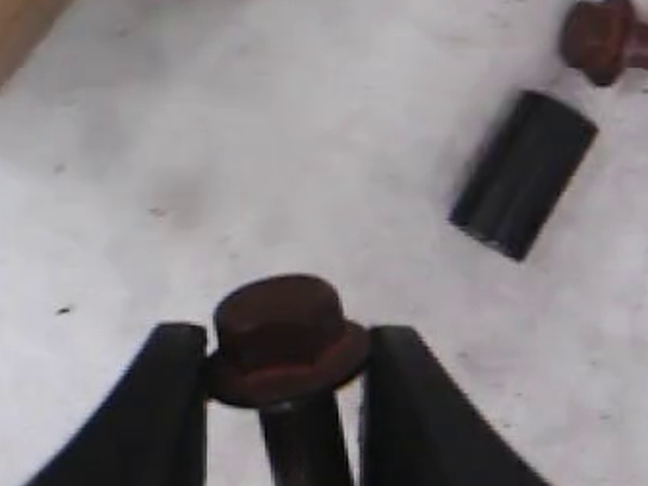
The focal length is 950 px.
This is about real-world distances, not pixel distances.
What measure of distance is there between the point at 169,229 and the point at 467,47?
0.076m

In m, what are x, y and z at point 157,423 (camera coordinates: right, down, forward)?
(-0.016, 0.017, 0.092)

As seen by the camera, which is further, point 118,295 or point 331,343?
point 118,295

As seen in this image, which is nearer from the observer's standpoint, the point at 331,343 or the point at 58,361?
the point at 331,343

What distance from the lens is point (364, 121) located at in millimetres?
207

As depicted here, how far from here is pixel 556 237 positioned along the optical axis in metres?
0.214

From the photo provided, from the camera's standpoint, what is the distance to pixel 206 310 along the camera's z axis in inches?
8.29

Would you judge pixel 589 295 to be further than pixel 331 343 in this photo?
Yes

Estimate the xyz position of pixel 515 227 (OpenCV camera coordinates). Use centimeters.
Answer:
(3.9, -0.3, 19.8)

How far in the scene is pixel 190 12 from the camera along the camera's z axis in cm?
20.1

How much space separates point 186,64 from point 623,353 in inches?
4.50

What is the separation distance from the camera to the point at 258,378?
10.8 cm

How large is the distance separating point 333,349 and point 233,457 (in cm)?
11.2

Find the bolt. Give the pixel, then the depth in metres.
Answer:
[281, 345], 0.109 metres

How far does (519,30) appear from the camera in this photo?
0.207 metres

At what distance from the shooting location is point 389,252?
0.212m

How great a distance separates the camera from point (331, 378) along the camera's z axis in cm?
10.7

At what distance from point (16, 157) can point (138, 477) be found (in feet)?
0.445
